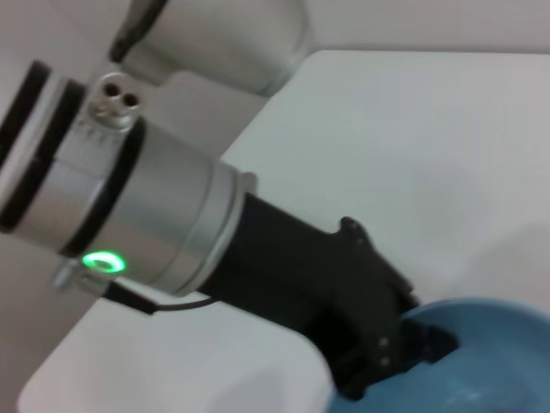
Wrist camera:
the spot at column 224, row 329 z distance from camera = 0.539 metres.
depth to the spot at column 520, row 132 = 0.476 metres.
the spot at column 360, row 104 camera depth = 0.646 metres.
depth to the spot at column 482, row 274 = 0.411 metres.
the spot at column 126, row 366 distance to camera = 0.595 metres.
the spot at column 188, row 118 vs the spot at column 463, row 248 nearer camera = The spot at column 463, row 248.
